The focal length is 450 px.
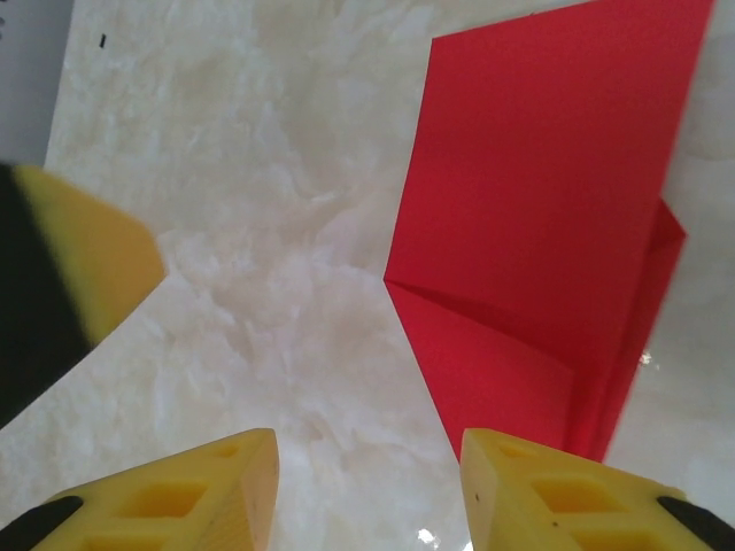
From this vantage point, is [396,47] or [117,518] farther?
[396,47]

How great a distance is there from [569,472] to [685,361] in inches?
3.30

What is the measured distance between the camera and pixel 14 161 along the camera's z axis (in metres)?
0.40

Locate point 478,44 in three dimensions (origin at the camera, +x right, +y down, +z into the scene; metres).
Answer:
(0.042, -0.090, 0.171)

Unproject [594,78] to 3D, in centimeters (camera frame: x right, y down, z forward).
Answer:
(7.4, -6.6, 14.6)

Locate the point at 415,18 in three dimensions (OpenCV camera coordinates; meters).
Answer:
(0.020, -0.111, 0.190)

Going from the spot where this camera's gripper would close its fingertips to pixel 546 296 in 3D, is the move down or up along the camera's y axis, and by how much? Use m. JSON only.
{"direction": "up", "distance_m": 0.030}

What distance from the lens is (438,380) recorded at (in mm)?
168

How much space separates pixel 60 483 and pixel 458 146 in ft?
1.15

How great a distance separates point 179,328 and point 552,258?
0.20 metres

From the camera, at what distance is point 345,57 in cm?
20.9

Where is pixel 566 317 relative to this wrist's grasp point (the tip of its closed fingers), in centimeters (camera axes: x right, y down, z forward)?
(6.3, -2.4, 5.0)

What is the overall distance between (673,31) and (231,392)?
0.752 feet

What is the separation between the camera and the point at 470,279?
16.4 cm

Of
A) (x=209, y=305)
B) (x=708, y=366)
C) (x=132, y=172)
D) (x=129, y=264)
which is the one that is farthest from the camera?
(x=132, y=172)

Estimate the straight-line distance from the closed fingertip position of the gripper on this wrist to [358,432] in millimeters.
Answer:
97

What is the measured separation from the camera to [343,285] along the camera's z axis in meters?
0.20

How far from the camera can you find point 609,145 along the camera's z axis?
0.463ft

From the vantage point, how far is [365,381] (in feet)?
0.61

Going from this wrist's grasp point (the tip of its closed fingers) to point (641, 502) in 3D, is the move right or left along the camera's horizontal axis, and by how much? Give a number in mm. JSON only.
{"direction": "right", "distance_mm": 37}

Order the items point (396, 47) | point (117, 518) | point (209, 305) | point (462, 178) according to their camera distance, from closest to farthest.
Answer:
point (117, 518) < point (462, 178) < point (396, 47) < point (209, 305)

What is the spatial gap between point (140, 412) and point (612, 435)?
0.25m

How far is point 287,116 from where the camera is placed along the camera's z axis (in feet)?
0.74

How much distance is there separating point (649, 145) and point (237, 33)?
0.22m

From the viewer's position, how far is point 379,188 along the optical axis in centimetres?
19.2

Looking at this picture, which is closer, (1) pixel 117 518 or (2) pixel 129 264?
(1) pixel 117 518

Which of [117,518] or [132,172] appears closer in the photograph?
[117,518]
